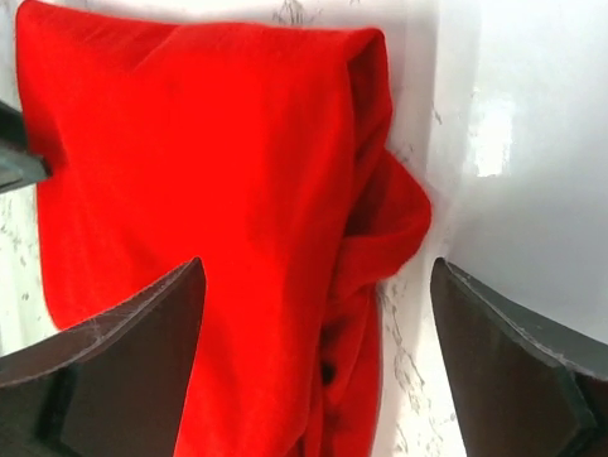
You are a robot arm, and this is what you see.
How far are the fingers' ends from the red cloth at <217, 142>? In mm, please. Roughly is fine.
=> 58 millimetres.
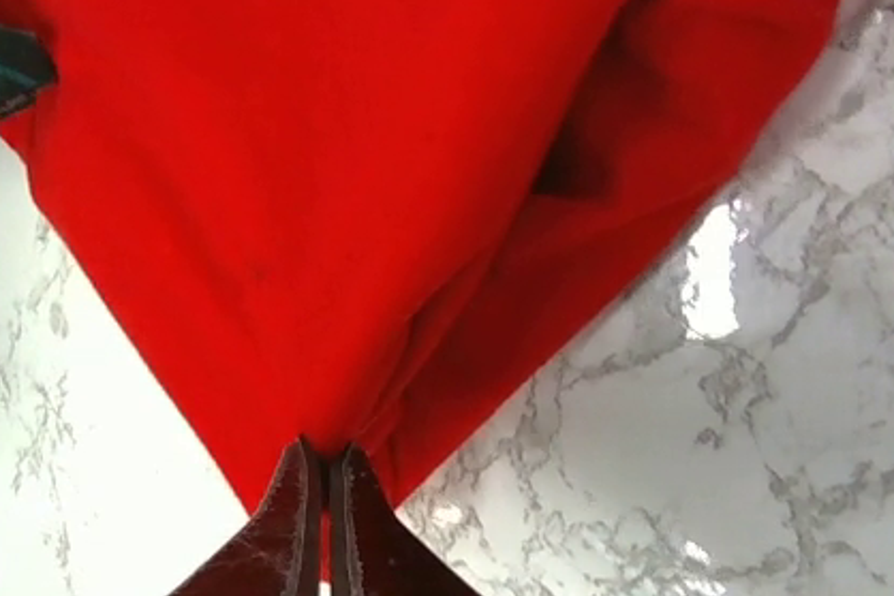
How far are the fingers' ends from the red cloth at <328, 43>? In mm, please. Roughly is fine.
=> 82 millimetres.
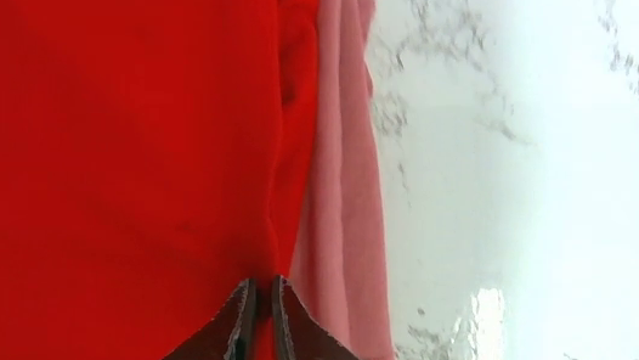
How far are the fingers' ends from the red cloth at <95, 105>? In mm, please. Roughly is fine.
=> 102 millimetres.
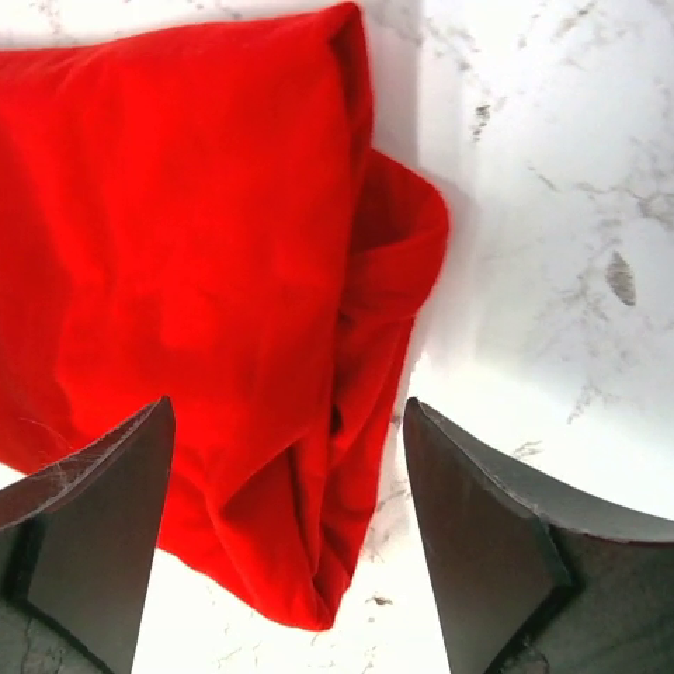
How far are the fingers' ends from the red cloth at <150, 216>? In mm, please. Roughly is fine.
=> 85 millimetres.
